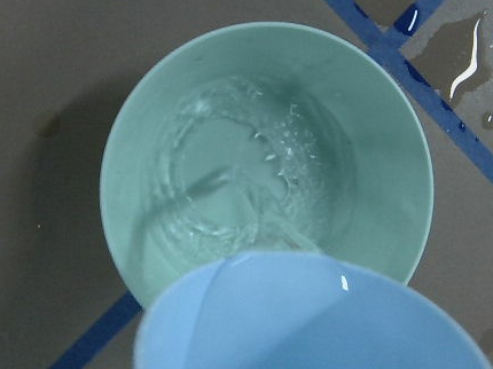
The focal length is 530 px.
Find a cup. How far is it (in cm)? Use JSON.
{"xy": [278, 345], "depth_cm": 15.1}
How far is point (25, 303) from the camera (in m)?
0.21
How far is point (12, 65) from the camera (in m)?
0.21
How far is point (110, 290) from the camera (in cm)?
22.0
